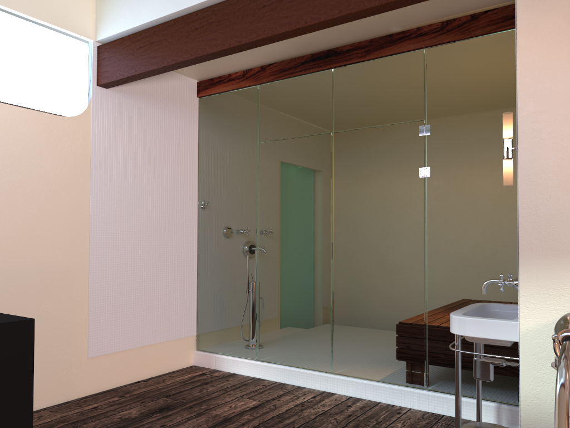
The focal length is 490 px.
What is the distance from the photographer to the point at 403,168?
3.31 meters

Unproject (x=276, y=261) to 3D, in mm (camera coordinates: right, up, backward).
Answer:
(-63, -219, -3870)

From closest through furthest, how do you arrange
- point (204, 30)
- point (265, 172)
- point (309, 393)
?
point (204, 30)
point (309, 393)
point (265, 172)

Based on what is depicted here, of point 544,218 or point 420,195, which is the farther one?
point 420,195

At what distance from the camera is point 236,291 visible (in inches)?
161

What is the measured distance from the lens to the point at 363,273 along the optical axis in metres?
3.45

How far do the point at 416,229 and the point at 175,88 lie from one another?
2361mm

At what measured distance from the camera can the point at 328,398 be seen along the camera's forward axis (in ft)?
11.3

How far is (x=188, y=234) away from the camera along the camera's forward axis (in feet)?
14.0

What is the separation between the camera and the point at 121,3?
3.43m

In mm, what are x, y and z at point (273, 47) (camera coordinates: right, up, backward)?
(-89, 1387, -3680)

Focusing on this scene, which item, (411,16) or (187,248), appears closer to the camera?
(411,16)

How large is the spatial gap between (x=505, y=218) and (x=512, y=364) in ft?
3.05

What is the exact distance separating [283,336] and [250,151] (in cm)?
151

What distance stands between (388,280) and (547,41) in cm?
181

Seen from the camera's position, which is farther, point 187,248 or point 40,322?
point 187,248

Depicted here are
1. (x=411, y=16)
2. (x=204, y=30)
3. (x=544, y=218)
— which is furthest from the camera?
(x=411, y=16)

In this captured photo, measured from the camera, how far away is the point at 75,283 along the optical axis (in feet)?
11.1

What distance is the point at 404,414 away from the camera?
3133mm

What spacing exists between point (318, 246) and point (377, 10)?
1734 mm

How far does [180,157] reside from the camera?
166 inches

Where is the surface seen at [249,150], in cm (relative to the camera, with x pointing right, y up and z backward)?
(-29, 68, -406)

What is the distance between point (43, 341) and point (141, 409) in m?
0.78
